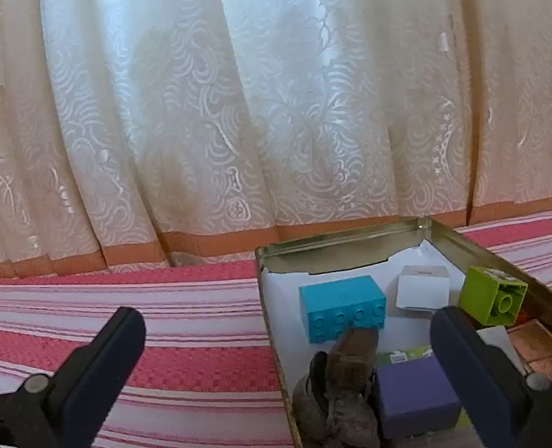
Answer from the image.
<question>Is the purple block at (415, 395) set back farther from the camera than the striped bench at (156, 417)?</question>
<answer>Nope</answer>
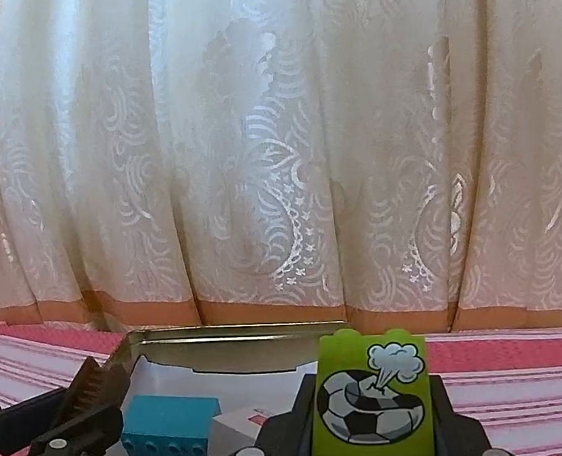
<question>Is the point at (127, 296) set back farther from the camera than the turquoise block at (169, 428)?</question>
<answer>Yep</answer>
